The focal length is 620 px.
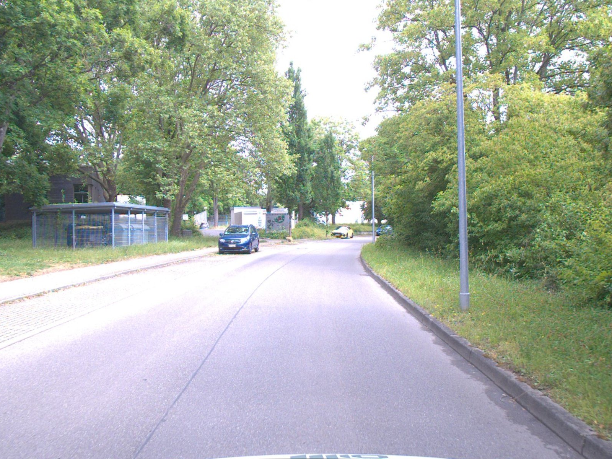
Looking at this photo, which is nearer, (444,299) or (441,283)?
(444,299)

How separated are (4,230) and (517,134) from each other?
1939 inches

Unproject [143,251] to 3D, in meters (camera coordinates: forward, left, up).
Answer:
(30.27, 7.98, -1.02)

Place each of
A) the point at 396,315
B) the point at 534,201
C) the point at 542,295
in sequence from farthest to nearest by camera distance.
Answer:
the point at 534,201, the point at 396,315, the point at 542,295

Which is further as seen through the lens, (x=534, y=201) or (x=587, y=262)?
(x=534, y=201)

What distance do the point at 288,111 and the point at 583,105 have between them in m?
39.7

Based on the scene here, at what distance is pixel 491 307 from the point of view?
971cm

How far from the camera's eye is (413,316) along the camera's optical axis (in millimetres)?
11010

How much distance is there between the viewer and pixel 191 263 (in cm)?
2544

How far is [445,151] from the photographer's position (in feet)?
64.3

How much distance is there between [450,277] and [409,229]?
19194mm

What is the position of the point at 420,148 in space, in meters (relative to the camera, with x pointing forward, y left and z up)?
(22.00, -4.08, 2.76)

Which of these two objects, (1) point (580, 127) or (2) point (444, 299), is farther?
(1) point (580, 127)

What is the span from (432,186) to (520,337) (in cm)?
1602

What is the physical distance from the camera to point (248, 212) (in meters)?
76.8

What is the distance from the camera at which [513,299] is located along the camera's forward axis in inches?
412

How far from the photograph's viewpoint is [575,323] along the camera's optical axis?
331 inches

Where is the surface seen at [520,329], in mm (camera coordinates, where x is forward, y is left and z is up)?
(8204, -2853, -1268)

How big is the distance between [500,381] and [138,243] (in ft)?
92.5

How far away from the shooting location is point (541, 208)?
13676 millimetres

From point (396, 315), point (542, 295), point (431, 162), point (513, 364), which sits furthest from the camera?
point (431, 162)

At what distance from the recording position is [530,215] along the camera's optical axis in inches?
552

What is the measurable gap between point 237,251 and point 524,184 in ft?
67.3
